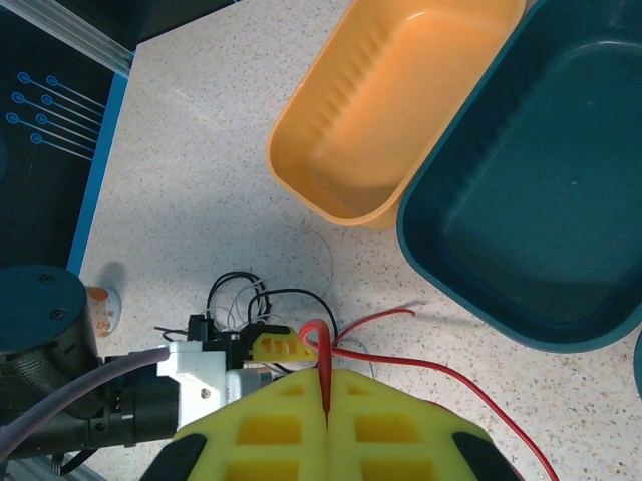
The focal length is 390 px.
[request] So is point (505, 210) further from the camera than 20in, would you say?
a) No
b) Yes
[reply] a) No
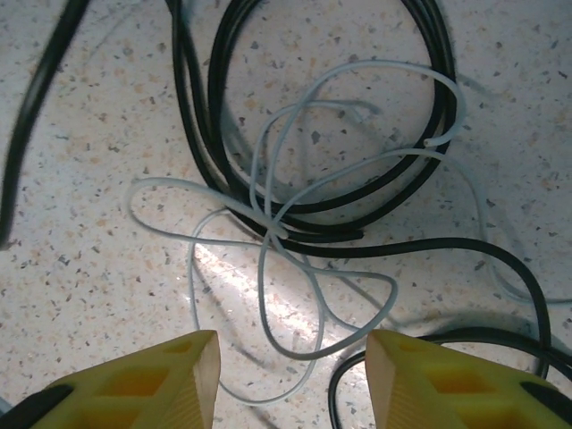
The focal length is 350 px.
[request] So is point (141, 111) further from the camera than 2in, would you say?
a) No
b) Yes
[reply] b) Yes
